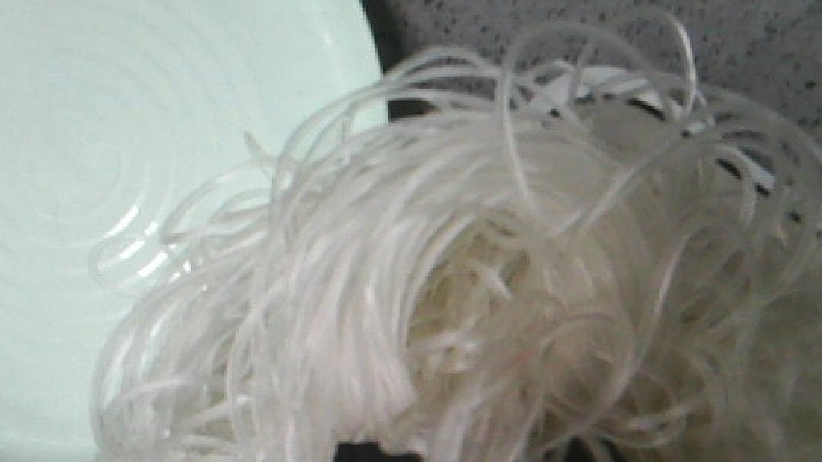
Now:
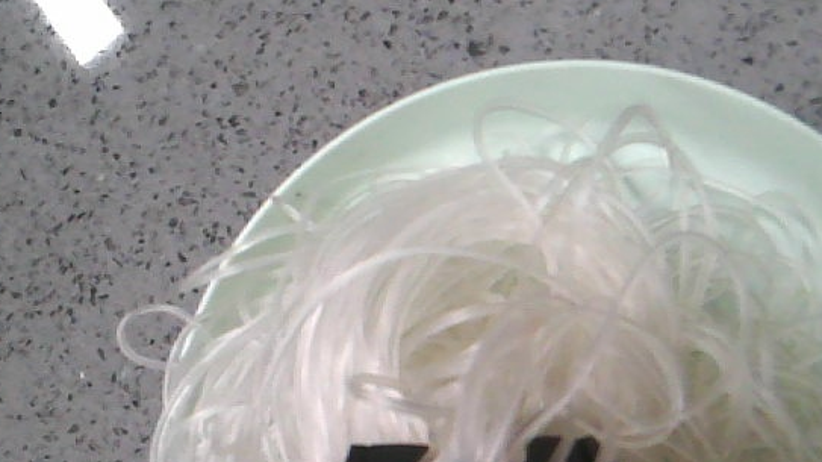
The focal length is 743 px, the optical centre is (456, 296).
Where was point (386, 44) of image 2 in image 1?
out of view
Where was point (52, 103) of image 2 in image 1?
out of view
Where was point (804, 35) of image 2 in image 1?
out of view
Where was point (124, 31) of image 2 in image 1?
out of view
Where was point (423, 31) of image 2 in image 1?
out of view
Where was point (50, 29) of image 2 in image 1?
out of view
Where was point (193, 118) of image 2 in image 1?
out of view
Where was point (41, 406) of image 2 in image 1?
out of view
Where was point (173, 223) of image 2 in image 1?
out of view
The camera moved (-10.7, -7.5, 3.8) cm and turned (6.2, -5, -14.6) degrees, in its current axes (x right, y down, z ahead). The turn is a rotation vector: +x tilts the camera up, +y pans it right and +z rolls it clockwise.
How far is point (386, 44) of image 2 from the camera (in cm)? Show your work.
Same point in image 1: out of view, so can't triangulate
Depth by eye ≈ 20.5 cm
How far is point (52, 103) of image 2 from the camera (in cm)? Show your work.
Same point in image 1: out of view, so can't triangulate
Depth by eye ≈ 21.7 cm
